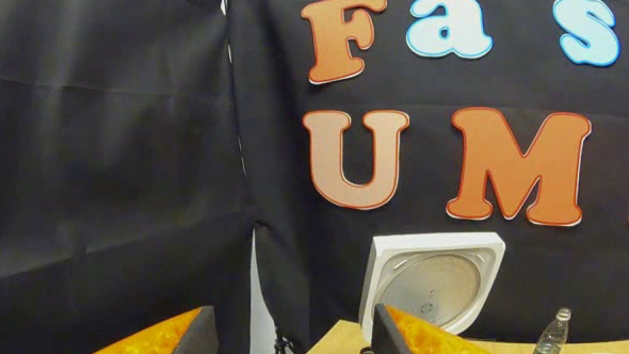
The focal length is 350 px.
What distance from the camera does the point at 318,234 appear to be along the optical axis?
3.416ft

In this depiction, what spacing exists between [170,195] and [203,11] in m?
0.695

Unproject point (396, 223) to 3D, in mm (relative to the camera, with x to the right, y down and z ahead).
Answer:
(219, 141, 885)

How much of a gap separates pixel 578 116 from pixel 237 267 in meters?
1.098

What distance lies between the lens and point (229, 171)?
3.379ft

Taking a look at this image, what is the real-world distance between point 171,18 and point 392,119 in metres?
0.714

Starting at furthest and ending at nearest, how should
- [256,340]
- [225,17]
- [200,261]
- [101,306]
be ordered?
[256,340] > [225,17] > [200,261] > [101,306]

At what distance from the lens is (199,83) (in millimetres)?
933

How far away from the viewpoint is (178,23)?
33.77 inches

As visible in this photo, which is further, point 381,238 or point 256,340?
point 256,340

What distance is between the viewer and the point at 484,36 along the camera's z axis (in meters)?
0.732

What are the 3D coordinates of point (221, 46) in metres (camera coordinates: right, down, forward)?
(-0.309, -0.499, 1.035)

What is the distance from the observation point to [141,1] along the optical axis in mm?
720

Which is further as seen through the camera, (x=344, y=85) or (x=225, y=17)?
(x=225, y=17)

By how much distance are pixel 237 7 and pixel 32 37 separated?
74.1 centimetres

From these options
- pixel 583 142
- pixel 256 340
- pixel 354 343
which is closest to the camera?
pixel 583 142

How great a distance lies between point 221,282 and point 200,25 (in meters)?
0.925

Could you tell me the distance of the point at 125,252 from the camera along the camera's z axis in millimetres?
649

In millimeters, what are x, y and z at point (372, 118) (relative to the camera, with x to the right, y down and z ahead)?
(155, -174, 879)

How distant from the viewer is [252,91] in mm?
1055

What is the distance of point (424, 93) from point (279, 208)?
1.966ft

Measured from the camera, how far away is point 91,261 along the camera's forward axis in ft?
1.861

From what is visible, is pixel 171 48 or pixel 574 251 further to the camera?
pixel 171 48
